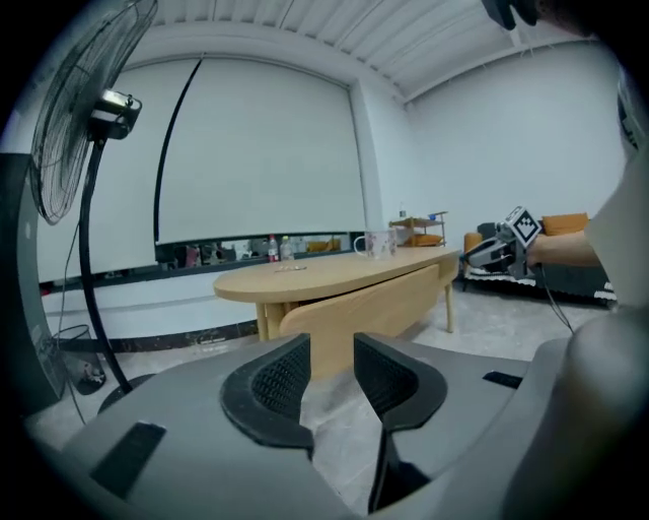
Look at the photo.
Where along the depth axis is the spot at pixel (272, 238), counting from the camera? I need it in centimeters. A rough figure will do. Roughly 104 centimeters.
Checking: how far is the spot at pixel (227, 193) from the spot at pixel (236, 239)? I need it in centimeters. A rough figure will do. That's roughly 32 centimeters.
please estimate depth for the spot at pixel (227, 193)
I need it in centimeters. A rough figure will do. 88 centimeters.
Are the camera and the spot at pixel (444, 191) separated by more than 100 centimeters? Yep
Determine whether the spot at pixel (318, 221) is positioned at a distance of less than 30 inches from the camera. Nope
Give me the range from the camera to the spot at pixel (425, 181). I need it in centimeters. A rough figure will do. Looks like 177 centimeters.
